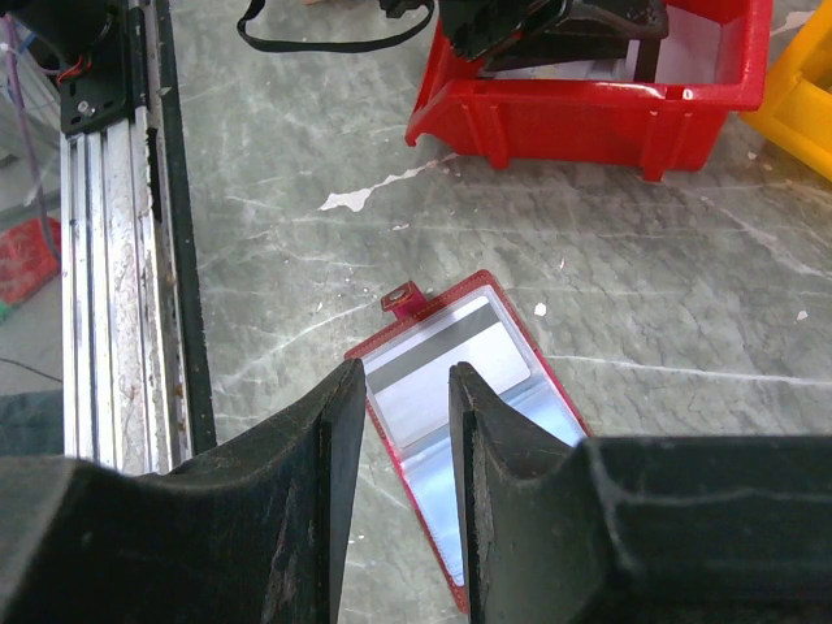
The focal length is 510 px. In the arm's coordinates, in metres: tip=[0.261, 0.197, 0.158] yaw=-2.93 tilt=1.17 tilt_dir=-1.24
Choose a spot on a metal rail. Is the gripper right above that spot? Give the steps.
Metal rail: at (111, 234)
Spot straight below the gripper: (494, 405)
Offset right in the image ≈ -0.299 m
Offset up in the image ≈ 0.139 m
Image right, in the arm's axes = (cos(yaw), sin(yaw)) = (cos(-2.93), sin(-2.93)) = (-0.978, -0.210)
Image up, in the arm's axes = (-sin(yaw), cos(yaw)) = (0.210, -0.978)
Move = offset right × image right + offset up × image up = -0.299 × (-0.978, -0.210) + 0.139 × (0.210, -0.978) = (0.322, -0.073) m
New position = tip + move = (0.261, 0.197) + (0.322, -0.073) = (0.583, 0.124) m
Distance to move = √(0.322² + (-0.073)²) = 0.330 m
Lined up (within 0.02 m)? 0.330 ≥ 0.02, so no
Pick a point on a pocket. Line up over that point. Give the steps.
Pocket: at (449, 342)
Spot straight below the gripper: (494, 405)
Offset right in the image ≈ -0.024 m
Offset up in the image ≈ 0.037 m
Image right, in the arm's axes = (cos(yaw), sin(yaw)) = (cos(-2.93), sin(-2.93)) = (-0.978, -0.210)
Image up, in the arm's axes = (-sin(yaw), cos(yaw)) = (0.210, -0.978)
Move = offset right × image right + offset up × image up = -0.024 × (-0.978, -0.210) + 0.037 × (0.210, -0.978) = (0.031, -0.031) m
New position = tip + move = (0.261, 0.197) + (0.031, -0.031) = (0.292, 0.166) m
Distance to move = √(0.031² + (-0.031)²) = 0.044 m
Lined up before the move (within 0.02 m)? 0.044 ≥ 0.02, so no
